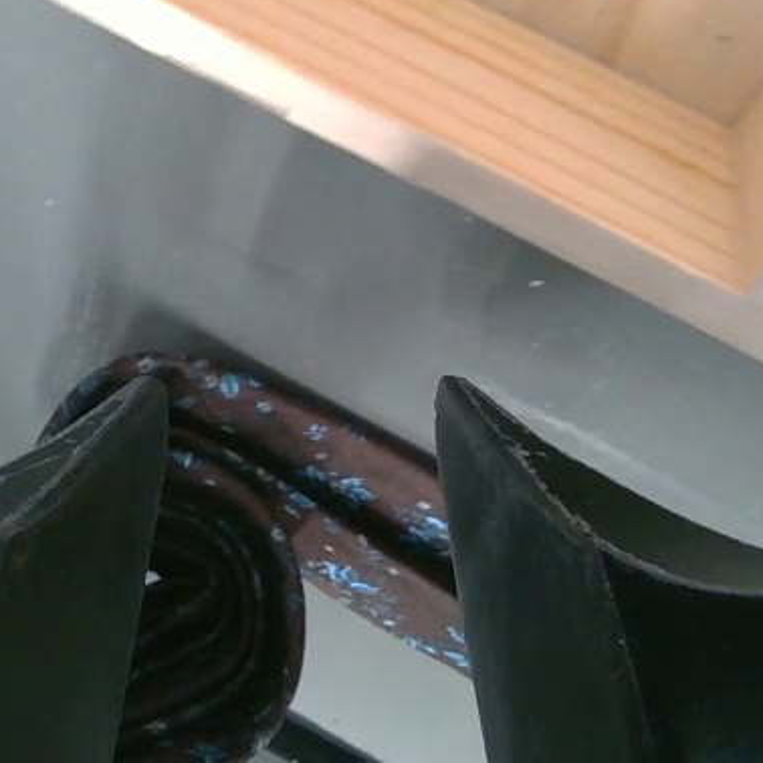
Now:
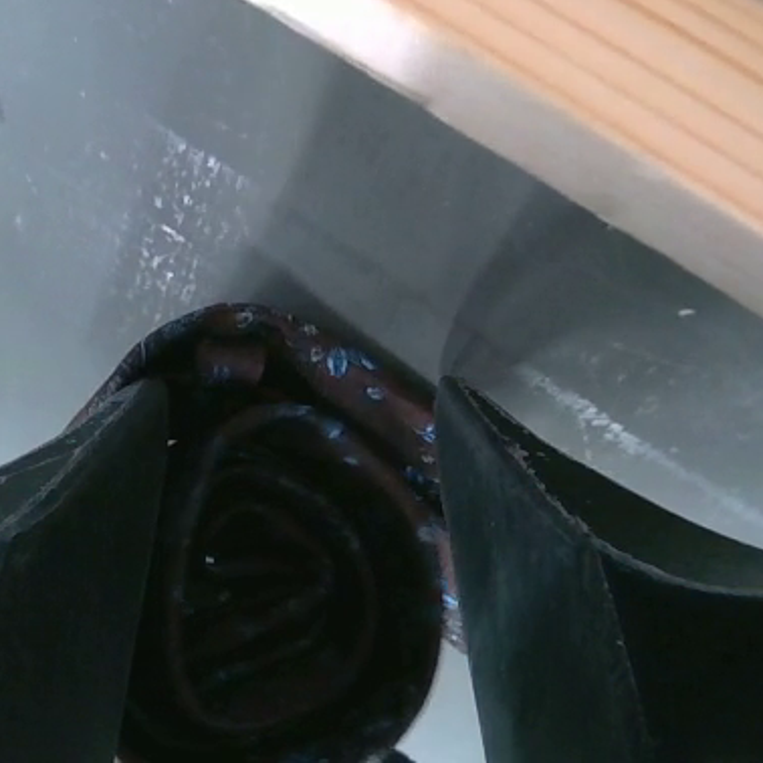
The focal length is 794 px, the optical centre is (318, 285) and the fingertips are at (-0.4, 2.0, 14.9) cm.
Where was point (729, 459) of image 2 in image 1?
[591, 407]
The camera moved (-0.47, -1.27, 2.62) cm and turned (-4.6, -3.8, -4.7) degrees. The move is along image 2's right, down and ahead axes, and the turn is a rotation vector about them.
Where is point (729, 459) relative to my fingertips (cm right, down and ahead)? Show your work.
Same point in image 1: (591, 407)
Lens distortion: small
With the camera's turn undone = (591, 407) rotated by (4.6, 3.8, 4.7) degrees = (640, 369)
Shift in y = 369 - 459 = -90 px
Pixels from centre = 369 - 285 = 84 px
Depth = (focal length × move down - pixels from centre × move ahead) / shift = (794 × (-1.27) - 84 × 2.62) / (-90) = (-1008.38 - 220.08) / (-90) = -1228.46 / (-90) = 13.6 cm
Right of the camera = (x - centre x) × depth / focal length = (729 - 318) × 13.6 / 794 = 7.0 cm
Down from the camera = (y - centre y) × depth / focal length = (459 - 285) × 13.6 / 794 = 3.0 cm
Offset = (right, down, depth) - fingertips = (7.0, 3.0, 13.6) - (-0.4, 2.0, 14.9) = (7.4, 1.0, -1.3) cm
Would closing now pinch that exact spot? no
